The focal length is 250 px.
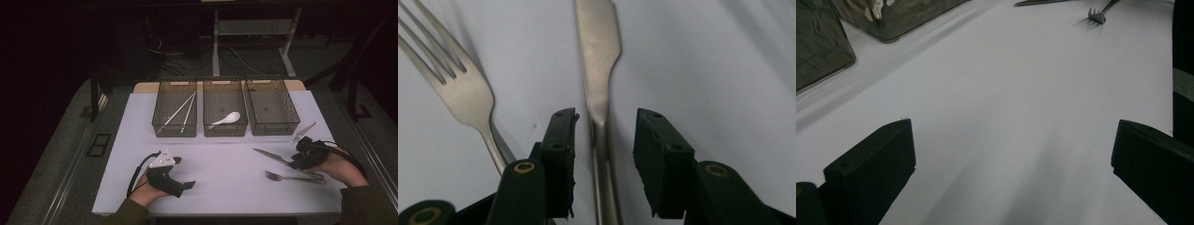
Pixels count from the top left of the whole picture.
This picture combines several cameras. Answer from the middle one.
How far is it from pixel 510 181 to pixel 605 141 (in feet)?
0.209

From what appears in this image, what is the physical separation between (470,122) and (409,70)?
41mm

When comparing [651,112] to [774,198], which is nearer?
[651,112]

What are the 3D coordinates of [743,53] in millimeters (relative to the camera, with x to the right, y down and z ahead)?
(73, -30, 128)

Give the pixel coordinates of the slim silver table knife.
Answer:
[599,58]

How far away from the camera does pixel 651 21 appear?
12.5 cm

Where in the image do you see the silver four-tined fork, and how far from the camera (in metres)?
(446, 81), 0.117 metres

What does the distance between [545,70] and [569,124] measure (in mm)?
44

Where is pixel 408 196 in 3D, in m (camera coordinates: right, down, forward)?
(-0.091, 0.041, 0.115)

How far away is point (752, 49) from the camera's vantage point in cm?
12.8

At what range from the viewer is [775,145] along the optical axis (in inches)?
5.00

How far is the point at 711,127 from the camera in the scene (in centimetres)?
12.5

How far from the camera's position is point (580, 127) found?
12.1cm

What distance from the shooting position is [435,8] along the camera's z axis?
0.389 feet

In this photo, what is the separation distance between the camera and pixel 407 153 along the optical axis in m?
0.115

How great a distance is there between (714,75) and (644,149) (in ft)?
0.212

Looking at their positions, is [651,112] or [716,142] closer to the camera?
[651,112]

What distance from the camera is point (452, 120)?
117 millimetres
